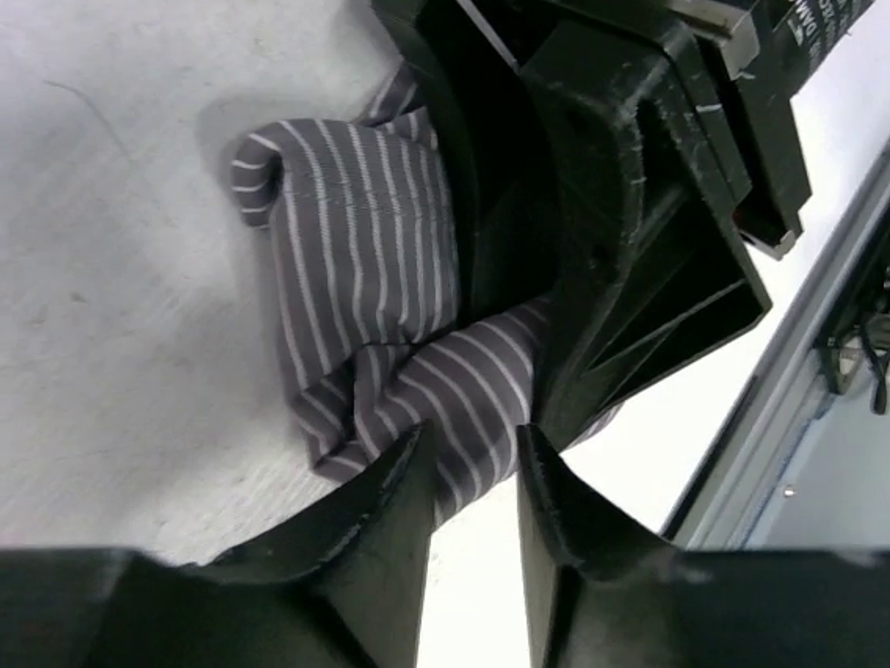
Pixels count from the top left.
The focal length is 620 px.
- On which side, left or right, of the fingers is the striped cloth at (350,198)? Tell me briefly.
- Measured against the claw, the striped cloth at (350,198) lies left.
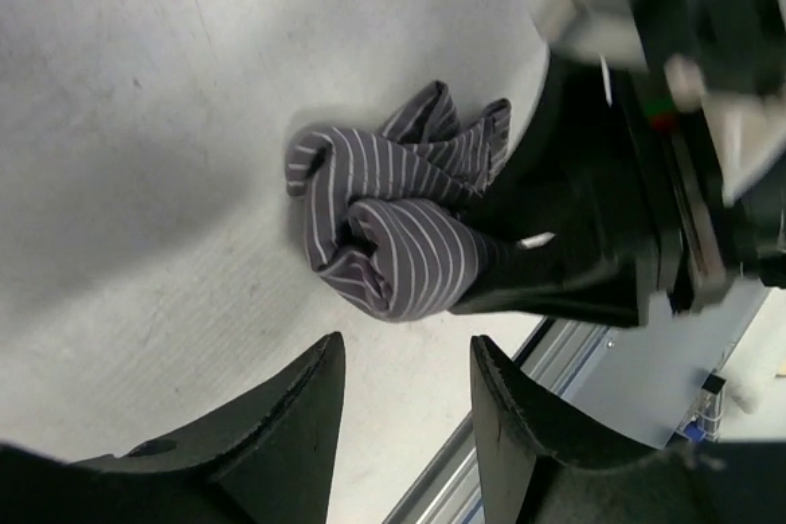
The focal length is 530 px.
- On which side, left or right, of the fingers is the striped cloth at (386,192)? Tell me briefly.
- Measured against the claw, the striped cloth at (386,192) lies left.
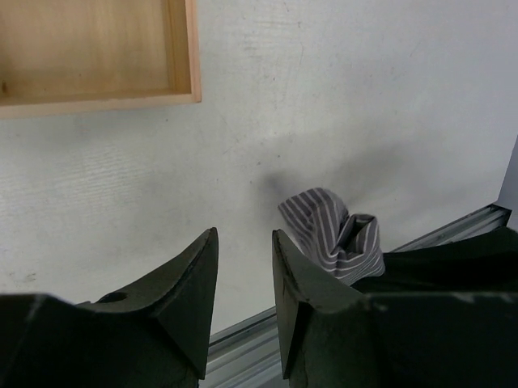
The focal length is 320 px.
- On which side, left or right, of the fingers is the striped cloth at (338,240)? Tell me briefly.
- Measured against the claw, the striped cloth at (338,240) lies right.
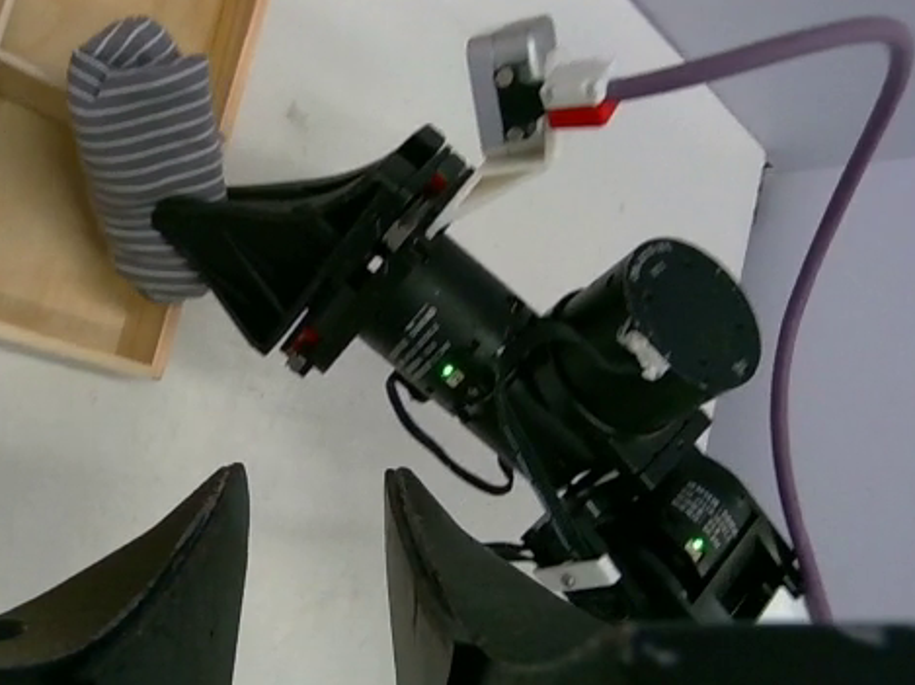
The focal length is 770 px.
- On which side, left or right, of the fingers is the striped cloth at (139,96)? Tell me briefly.
- Measured against the claw, the striped cloth at (139,96) lies left.
